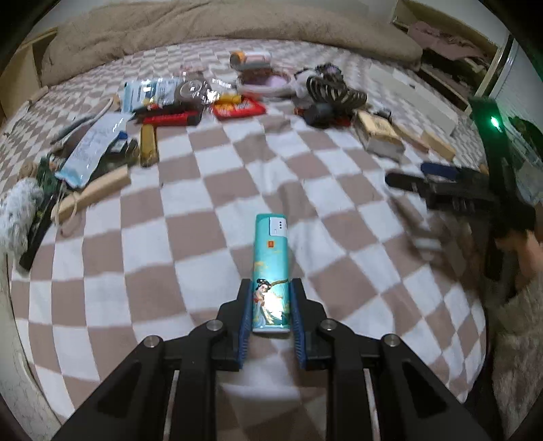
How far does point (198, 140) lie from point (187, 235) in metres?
0.117

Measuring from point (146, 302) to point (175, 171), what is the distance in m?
0.119

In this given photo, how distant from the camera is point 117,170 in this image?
15.3 cm

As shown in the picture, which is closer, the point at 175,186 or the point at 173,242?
the point at 173,242

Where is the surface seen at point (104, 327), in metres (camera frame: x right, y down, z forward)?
(-0.108, 0.062, 0.094)

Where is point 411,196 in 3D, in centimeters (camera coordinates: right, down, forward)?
(16.2, -4.2, 19.6)

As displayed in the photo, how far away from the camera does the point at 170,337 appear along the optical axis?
10.3 cm

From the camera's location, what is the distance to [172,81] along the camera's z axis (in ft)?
0.735

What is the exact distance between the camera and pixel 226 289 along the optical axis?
0.125 metres

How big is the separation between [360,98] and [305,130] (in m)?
0.108

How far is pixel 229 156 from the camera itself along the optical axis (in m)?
0.187

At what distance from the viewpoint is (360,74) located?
45.6cm

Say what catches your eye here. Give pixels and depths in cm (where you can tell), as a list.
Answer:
- brown duvet (203, 31)
- blue-white packet (91, 149)
- checkered blanket (210, 190): 16.4 cm
- teal painted tube (271, 267): 12.3 cm

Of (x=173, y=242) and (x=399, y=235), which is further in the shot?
(x=399, y=235)

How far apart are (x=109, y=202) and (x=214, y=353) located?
0.164 m

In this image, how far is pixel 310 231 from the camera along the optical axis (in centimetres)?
15.4

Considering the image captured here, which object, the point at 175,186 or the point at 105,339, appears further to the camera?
the point at 175,186

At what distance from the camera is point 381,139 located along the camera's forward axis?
0.212 m
